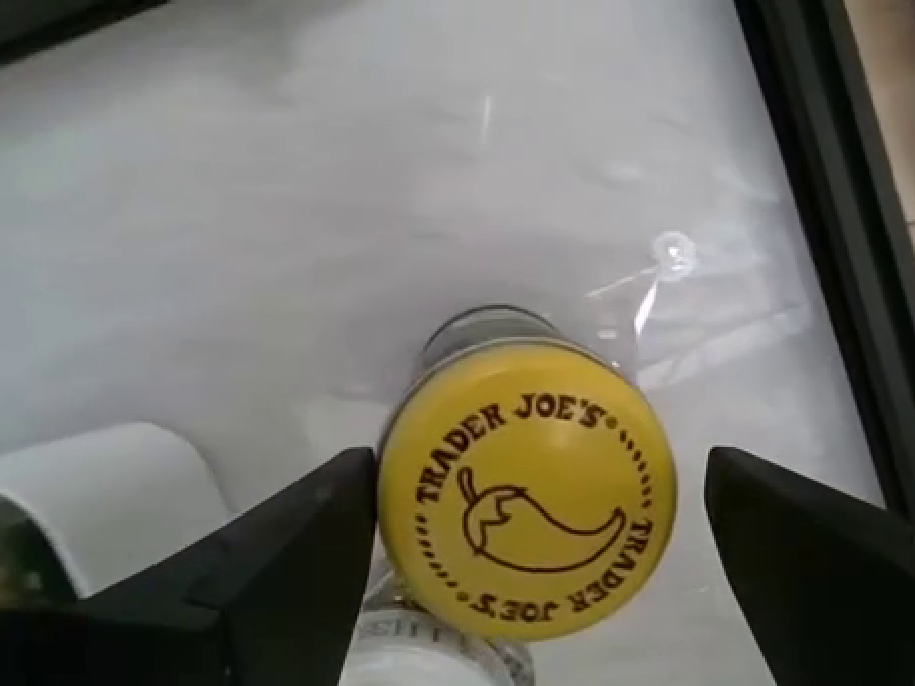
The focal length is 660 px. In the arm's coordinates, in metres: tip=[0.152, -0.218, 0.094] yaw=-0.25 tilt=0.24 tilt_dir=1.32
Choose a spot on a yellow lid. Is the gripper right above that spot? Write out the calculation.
Yellow lid: at (526, 494)
Spot straight below the gripper: (549, 474)
Offset right in the image ≈ -0.005 m
Offset up in the image ≈ -0.001 m
Image right, in the arm's axes = (cos(yaw), sin(yaw)) = (cos(-0.25), sin(-0.25)) = (0.969, -0.247)
Image up, in the arm's axes = (-sin(yaw), cos(yaw)) = (0.247, 0.969)
Move = offset right × image right + offset up × image up = -0.005 × (0.969, -0.247) + (-0.001) × (0.247, 0.969) = (-0.005, 0.000) m
New position = tip + move = (0.152, -0.218) + (-0.005, 0.000) = (0.147, -0.218) m
Distance to move = √((-0.005)² + 0.000²) = 0.005 m
Lined up (within 0.02 m)? 0.005 < 0.02, so yes
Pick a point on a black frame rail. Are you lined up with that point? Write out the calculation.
Black frame rail: at (799, 33)
Spot straight below the gripper: (549, 474)
Offset right in the image ≈ 0.081 m
Offset up in the image ≈ 0.105 m
Image right, in the arm's axes = (cos(yaw), sin(yaw)) = (cos(-0.25), sin(-0.25)) = (0.969, -0.247)
Image up, in the arm's axes = (-sin(yaw), cos(yaw)) = (0.247, 0.969)
Move = offset right × image right + offset up × image up = 0.081 × (0.969, -0.247) + 0.105 × (0.247, 0.969) = (0.104, 0.082) m
New position = tip + move = (0.152, -0.218) + (0.104, 0.082) = (0.256, -0.136) m
Distance to move = √(0.104² + 0.082²) = 0.132 m
Lined up (within 0.02 m)? 0.132 ≥ 0.02, so no
